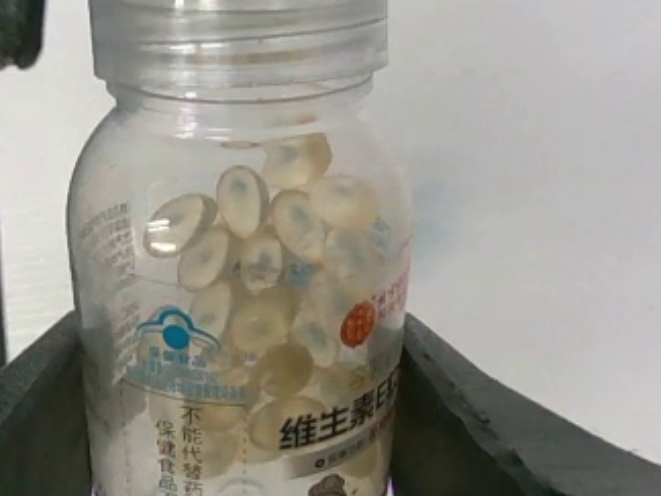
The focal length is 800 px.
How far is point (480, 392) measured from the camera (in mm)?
103

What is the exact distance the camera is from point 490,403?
99 mm

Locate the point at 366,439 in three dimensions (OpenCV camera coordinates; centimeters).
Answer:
(0.5, 2.8, 11.9)

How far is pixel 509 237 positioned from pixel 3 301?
0.28m

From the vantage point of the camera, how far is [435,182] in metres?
0.45

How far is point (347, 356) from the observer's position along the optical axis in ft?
0.36

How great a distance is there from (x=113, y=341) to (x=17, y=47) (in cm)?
4.1

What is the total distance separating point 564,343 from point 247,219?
1.270 feet

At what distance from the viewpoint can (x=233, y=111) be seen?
0.09 metres

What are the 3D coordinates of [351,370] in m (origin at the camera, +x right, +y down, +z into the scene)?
(0.003, 0.017, 0.111)

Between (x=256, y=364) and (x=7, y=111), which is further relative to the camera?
(x=7, y=111)

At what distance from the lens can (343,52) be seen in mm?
98

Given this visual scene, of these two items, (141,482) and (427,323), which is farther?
(427,323)

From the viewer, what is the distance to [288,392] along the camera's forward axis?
10.6 cm

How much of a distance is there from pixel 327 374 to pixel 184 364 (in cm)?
1.9

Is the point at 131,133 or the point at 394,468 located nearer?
the point at 131,133

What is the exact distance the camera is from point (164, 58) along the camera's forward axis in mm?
90
